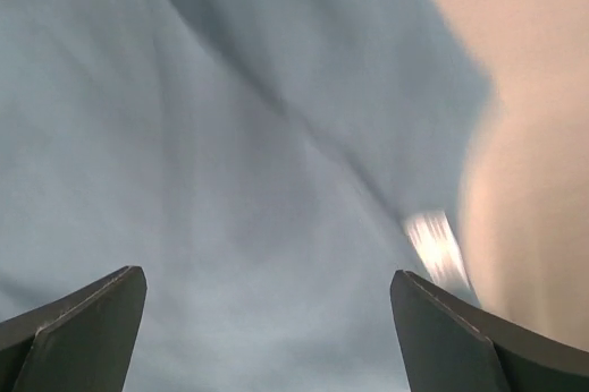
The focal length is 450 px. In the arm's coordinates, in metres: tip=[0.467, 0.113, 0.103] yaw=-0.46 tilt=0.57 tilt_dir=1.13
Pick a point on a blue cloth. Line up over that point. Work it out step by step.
Blue cloth: pixel (229, 124)
Where the gripper would land: (269, 214)
Offset right in the image ≈ -0.019 m
Offset up in the image ≈ 0.045 m
Image right, in the arm's axes = (cos(yaw), sin(yaw)) = (cos(-0.46), sin(-0.46)) = (0.896, -0.444)
Image up, in the arm's axes = (-sin(yaw), cos(yaw)) = (0.444, 0.896)
Move = offset right * image right + offset up * image up = -0.019 * (0.896, -0.444) + 0.045 * (0.444, 0.896) = (0.003, 0.049) m
New position = tip + move = (0.467, 0.113) + (0.003, 0.049) = (0.470, 0.162) m
Distance to move = sqrt(0.003^2 + 0.049^2) = 0.049 m
Lined up already (within 0.02 m)? 0.049 >= 0.02, so no
